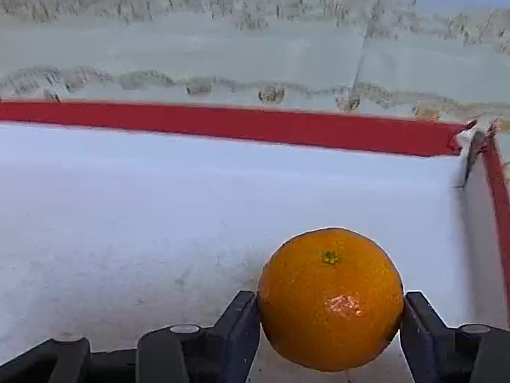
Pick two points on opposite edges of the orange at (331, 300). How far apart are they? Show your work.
True size ≈ 3.5 cm
Opposite edges: (319, 230), (343, 370)
Size in pixels = sqrt((343 - 319)^2 + (370 - 230)^2) = 142 px
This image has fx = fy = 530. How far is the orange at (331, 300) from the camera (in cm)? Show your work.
Distance = focal length * true size / size in pixels = 530 * 3.5 / 142 = 13.1 cm
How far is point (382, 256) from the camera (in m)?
0.13
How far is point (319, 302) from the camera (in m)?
0.12
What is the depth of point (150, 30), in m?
0.45
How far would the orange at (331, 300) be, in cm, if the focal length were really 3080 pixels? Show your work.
Distance = focal length * true size / size in pixels = 3080 * 3.5 / 142 = 75.9 cm
